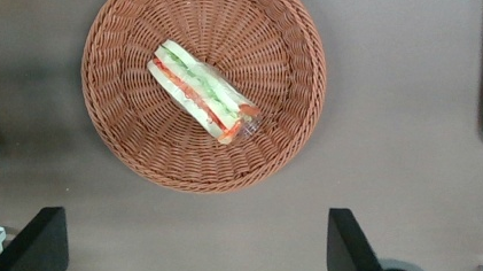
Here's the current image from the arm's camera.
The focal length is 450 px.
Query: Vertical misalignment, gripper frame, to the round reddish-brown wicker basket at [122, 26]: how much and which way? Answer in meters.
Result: Move 0.043 m up.
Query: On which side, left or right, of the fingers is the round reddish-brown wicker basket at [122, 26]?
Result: The round reddish-brown wicker basket at [122, 26]? left.
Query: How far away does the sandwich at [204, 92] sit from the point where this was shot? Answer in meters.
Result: 0.497 m from the camera.
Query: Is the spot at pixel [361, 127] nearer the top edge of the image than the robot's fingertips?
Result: Yes.
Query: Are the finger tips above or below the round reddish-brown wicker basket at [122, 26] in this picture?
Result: The finger tips appear below the round reddish-brown wicker basket at [122, 26] in the picture.
